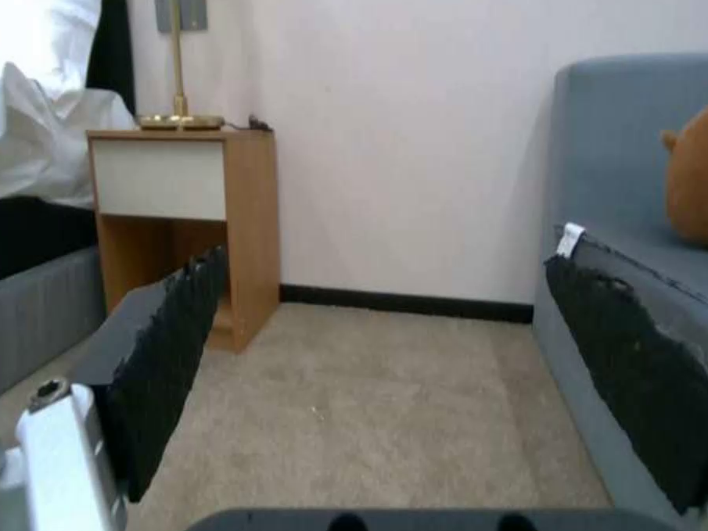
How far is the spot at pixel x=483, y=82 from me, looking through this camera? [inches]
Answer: Around 42.7 in
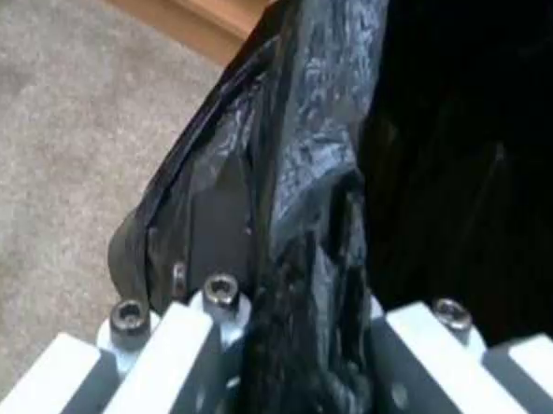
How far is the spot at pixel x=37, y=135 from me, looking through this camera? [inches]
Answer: Around 20.0 in
